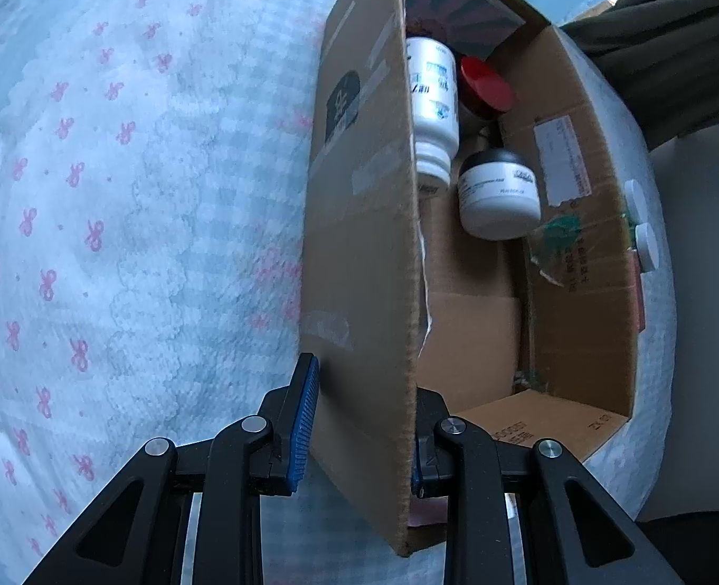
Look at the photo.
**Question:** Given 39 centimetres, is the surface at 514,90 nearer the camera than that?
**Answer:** yes

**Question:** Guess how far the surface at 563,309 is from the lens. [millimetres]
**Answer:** 190 millimetres, roughly.

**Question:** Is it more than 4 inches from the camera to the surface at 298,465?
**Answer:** no

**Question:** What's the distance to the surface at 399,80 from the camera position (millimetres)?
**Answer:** About 86 millimetres from the camera.

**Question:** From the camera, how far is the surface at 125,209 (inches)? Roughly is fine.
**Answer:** 5 inches or so.

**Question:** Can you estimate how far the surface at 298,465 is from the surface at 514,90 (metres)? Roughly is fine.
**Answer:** It comes to 0.30 metres.

